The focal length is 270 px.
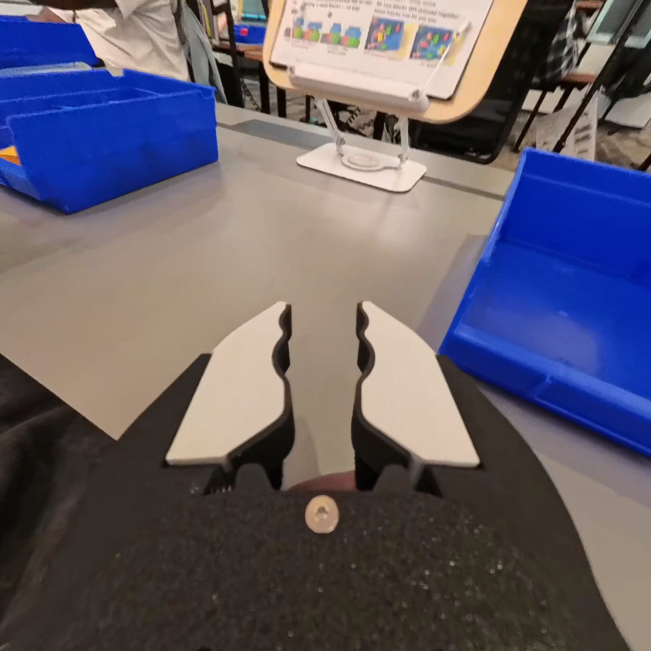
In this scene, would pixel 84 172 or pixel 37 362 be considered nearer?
pixel 37 362

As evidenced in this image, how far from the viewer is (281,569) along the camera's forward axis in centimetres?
4.3

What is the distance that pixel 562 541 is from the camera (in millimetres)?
49

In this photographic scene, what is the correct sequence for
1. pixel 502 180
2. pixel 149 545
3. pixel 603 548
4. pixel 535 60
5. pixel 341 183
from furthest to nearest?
pixel 535 60 → pixel 502 180 → pixel 341 183 → pixel 603 548 → pixel 149 545

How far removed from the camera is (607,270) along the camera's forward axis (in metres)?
0.343

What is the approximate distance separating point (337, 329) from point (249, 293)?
97 mm

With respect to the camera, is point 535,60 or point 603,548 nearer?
point 603,548

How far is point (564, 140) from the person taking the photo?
1253mm

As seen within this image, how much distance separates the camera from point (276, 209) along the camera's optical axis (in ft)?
1.298

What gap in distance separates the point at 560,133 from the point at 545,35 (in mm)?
807

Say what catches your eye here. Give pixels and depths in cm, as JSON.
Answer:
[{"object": "printed instruction sheet", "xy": [377, 45], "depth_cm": 36.4}, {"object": "white stand", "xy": [362, 165], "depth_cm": 51.2}, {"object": "empty blue bin", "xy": [549, 383], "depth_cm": 17.0}]

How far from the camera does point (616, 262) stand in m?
0.335

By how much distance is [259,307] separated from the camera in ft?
0.855

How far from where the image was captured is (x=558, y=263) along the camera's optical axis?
1.141 ft

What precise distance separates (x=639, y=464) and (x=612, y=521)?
5.4 cm

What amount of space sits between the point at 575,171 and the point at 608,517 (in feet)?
1.133

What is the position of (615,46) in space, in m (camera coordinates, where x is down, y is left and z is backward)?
(-1.076, -1.116, -1.053)

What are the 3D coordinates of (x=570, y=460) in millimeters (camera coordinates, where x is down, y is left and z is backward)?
(91, -166, -185)
